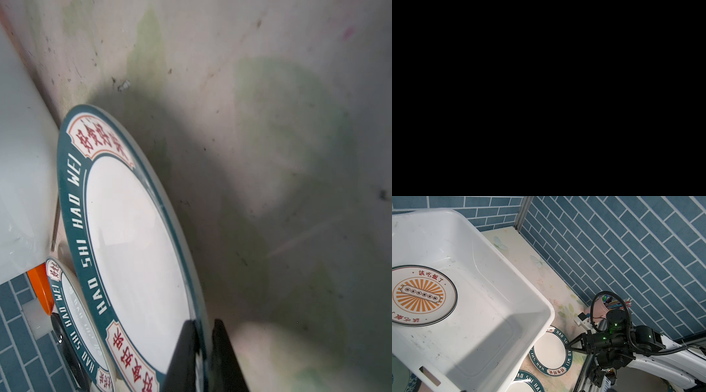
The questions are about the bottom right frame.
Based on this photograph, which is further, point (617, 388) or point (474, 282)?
point (617, 388)

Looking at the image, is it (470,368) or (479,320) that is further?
(479,320)

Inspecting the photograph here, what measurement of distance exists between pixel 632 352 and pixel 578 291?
0.49 m

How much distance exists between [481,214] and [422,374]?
2.051 ft

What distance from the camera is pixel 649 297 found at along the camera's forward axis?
0.72m

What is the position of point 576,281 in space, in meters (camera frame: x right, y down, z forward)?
(0.155, -0.063, 0.858)

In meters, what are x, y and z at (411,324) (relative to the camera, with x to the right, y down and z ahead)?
(-0.327, 0.065, 0.294)

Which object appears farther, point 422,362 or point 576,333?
point 576,333

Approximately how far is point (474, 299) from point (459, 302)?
0.158 ft

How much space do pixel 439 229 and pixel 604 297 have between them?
0.69 metres

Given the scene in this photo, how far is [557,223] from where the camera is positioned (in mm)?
790

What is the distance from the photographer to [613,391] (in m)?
0.08

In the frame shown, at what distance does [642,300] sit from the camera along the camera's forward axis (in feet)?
2.41

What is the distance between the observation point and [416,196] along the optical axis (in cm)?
39.8

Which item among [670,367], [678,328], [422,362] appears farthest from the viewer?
[678,328]

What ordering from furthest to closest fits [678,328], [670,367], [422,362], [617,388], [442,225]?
[678,328]
[617,388]
[670,367]
[442,225]
[422,362]

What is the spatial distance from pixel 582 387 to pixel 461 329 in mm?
455

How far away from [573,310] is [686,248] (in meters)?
0.47

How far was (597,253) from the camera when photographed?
29.63 inches

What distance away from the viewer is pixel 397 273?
1.096 feet

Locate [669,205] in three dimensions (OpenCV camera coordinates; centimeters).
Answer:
(42.1, -28.4, 58.7)

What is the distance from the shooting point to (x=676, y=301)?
0.67 m

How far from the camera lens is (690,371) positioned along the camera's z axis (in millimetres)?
417
